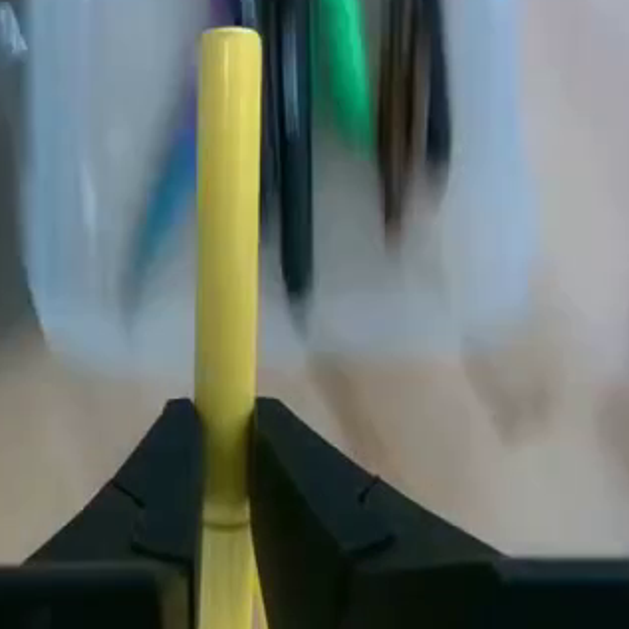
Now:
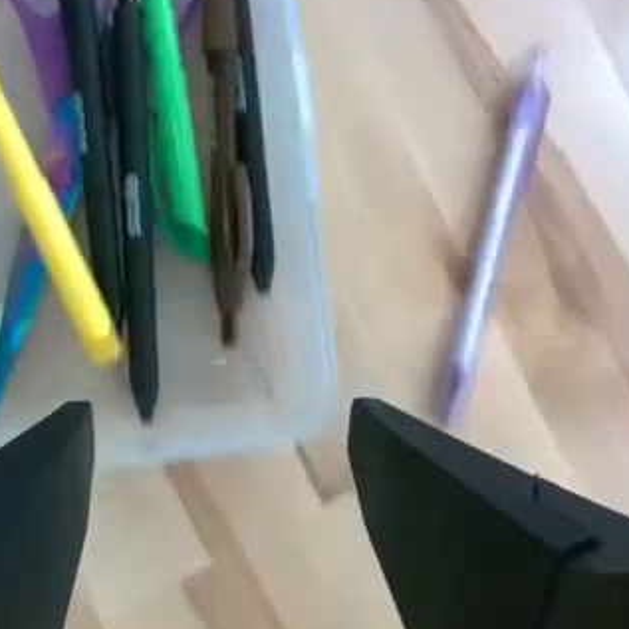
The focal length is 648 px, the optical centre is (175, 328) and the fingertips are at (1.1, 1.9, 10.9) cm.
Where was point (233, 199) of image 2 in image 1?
[406, 75]
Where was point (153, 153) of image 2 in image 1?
[314, 22]
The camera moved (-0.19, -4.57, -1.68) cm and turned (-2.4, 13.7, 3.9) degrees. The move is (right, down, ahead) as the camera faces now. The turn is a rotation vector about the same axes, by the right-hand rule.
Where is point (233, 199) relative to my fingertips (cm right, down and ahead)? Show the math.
Same point in image 1: (406, 75)
Lens distortion: small
With the camera's turn undone = (406, 75) rotated by (2.4, -13.7, -3.9) degrees = (227, 47)
Disparity in y = 47 - 199 = -152 px
Pixels from centre = 47 - 328 = -281 px
Depth = (focal length * move down - pixels from centre * move ahead) / disparity = (648 * (-4.57) - (-281) * (-1.68)) / (-152) = (-2961.36 - 472.08) / (-152) = -3433.44 / (-152) = 22.6 cm
Right of the camera = (x - centre x) * depth / focal length = (233 - 175) * 22.6 / 648 = 2.0 cm
Down from the camera = (y - centre y) * depth / focal length = (199 - 328) * 22.6 / 648 = -4.5 cm
From the fingertips = (right, down, depth) - fingertips = (2.0, -4.5, 22.6) - (1.1, 1.9, 10.9) = (0.9, -6.4, 11.7) cm
Would the fingertips close on that exact spot? no
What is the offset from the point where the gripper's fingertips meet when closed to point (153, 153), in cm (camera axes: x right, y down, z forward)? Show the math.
Same point in image 1: (314, 22)
Lens distortion: small
With the camera's turn undone = (314, 22) rotated by (2.4, -13.7, -3.9) degrees = (136, -9)
Disparity in y = -9 - 153 = -162 px
Pixels from centre = -9 - 328 = -337 px
Depth = (focal length * move down - pixels from centre * move ahead) / disparity = (648 * (-4.57) - (-337) * (-1.68)) / (-162) = (-2961.36 - 566.16) / (-162) = -3527.52 / (-162) = 21.8 cm
Right of the camera = (x - centre x) * depth / focal length = (153 - 175) * 21.8 / 648 = -0.7 cm
Down from the camera = (y - centre y) * depth / focal length = (153 - 328) * 21.8 / 648 = -5.9 cm
From the fingertips = (right, down, depth) - fingertips = (-0.7, -5.9, 21.8) - (1.1, 1.9, 10.9) = (-1.8, -7.8, 10.9) cm
Would the fingertips close on that exact spot? no
